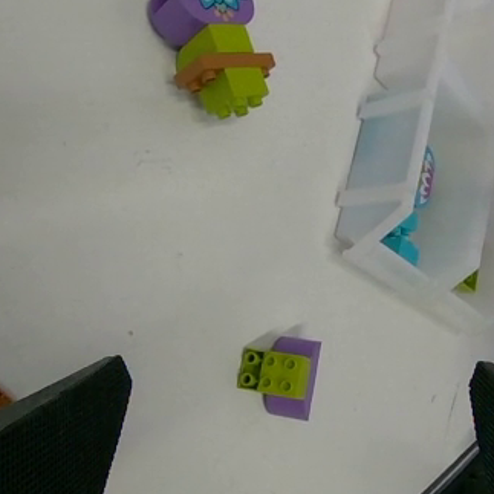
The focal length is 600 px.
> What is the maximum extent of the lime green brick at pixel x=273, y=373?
approximately 52 millimetres
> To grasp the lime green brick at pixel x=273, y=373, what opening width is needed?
approximately 30 millimetres
